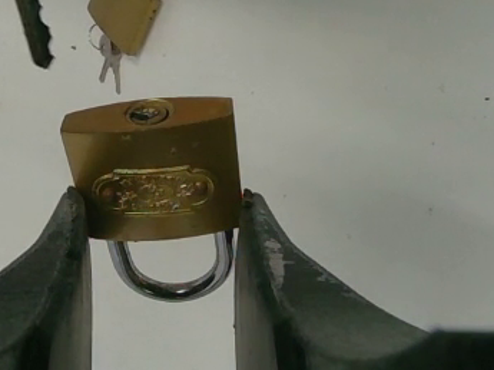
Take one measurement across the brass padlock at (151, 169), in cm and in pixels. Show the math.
True size ≈ 3.6 cm
Edge pixels: (73, 177), (237, 161)
Apparent size = √((237 − 73)² + (177 − 161)²) = 165 px
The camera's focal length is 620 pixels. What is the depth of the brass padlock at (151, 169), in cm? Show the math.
Distance = focal length × true size / apparent size = 620 × 3.6 / 165 = 13.5 cm
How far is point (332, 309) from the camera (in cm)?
8.2
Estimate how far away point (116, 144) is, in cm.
13.0
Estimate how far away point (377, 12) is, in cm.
34.0
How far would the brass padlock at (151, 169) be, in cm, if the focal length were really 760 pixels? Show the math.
Distance = focal length × true size / apparent size = 760 × 3.6 / 165 = 16.6 cm
